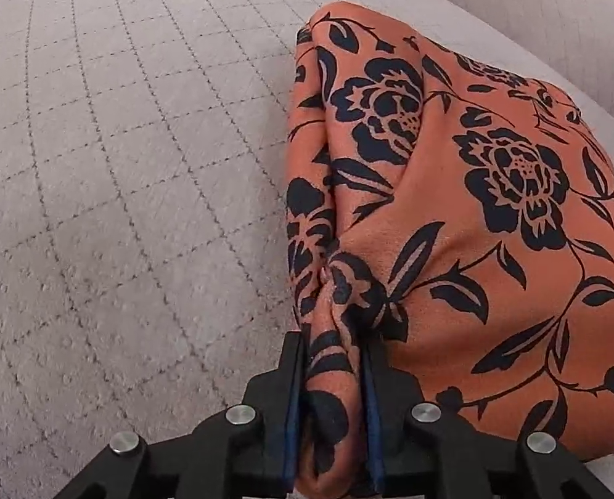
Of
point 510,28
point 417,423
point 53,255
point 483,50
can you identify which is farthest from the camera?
point 510,28

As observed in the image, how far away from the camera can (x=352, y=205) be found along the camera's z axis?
0.365ft

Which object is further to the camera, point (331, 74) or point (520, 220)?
point (331, 74)

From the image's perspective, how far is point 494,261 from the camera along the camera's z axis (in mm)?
109

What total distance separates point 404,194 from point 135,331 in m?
0.10

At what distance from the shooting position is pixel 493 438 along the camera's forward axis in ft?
0.21

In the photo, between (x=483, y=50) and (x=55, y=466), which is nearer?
(x=55, y=466)

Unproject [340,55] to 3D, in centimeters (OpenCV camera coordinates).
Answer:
(1.4, -8.4, 14.8)

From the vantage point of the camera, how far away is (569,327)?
0.10m

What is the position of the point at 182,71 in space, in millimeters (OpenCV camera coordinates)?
(-73, -102, 193)

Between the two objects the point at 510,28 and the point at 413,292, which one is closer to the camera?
the point at 413,292

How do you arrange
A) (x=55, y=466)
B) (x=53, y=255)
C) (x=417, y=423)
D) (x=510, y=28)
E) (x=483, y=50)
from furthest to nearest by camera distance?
(x=510, y=28) > (x=483, y=50) > (x=53, y=255) > (x=55, y=466) > (x=417, y=423)

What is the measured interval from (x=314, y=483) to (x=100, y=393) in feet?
0.27

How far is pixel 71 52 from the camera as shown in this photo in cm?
17.6

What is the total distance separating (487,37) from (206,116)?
1.403ft

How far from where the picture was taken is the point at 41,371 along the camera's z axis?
107 millimetres

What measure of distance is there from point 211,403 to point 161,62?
18.5cm

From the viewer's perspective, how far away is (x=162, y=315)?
0.13 metres

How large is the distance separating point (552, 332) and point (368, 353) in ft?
0.22

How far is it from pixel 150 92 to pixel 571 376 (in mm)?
229

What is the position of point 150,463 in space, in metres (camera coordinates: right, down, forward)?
(-0.031, 0.041, 0.060)

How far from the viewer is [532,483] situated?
0.156 feet

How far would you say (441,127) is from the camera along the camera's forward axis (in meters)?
0.13
